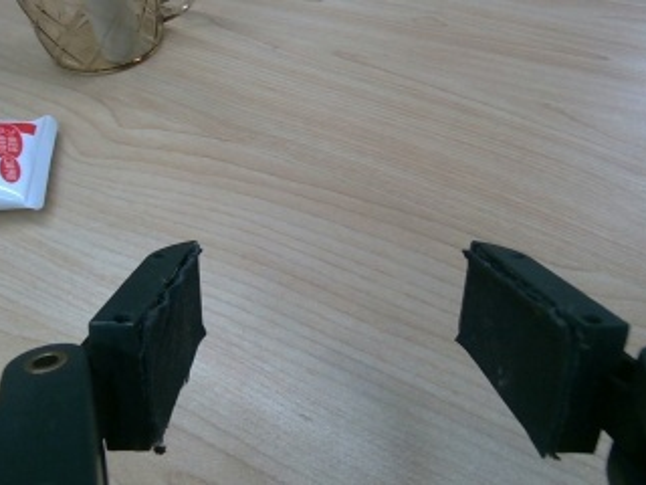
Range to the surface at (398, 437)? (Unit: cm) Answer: 13.5 centimetres.
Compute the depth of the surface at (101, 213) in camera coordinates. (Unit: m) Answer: 0.184 metres.
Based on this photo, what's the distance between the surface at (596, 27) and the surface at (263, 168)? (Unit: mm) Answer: 228 millimetres.
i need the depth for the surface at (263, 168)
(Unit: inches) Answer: 7.9 inches.
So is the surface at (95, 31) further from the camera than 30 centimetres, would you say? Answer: No.
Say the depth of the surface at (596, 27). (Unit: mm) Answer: 276 millimetres.
